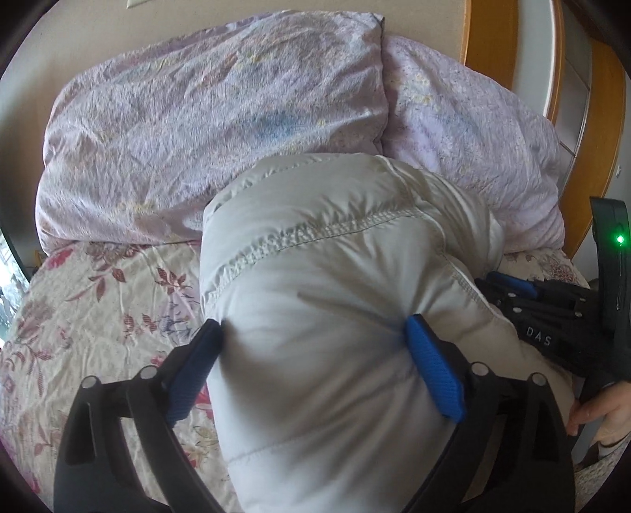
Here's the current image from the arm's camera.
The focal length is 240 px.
Need the farther of the spot at <117, 263> and the spot at <375, 371> from the camera.
Answer:
The spot at <117, 263> is further away.
what is distance of the spot at <514, 315> to the camera
Answer:
About 115 mm from the camera.
Say whether the spot at <510, 326> is located less than 48 mm from the camera that shot this. Return a boolean.
Answer:
false
I need to know which is nearer the camera, the spot at <167, 341> or the spot at <117, 160>.
Answer:
Closer: the spot at <167, 341>
At what distance from the camera does the spot at <307, 423> appear?
Answer:
The depth is 79 mm.
What is the direct line distance between the spot at <117, 160> and the spot at <375, 371>?
Answer:
I'd say 383 mm.
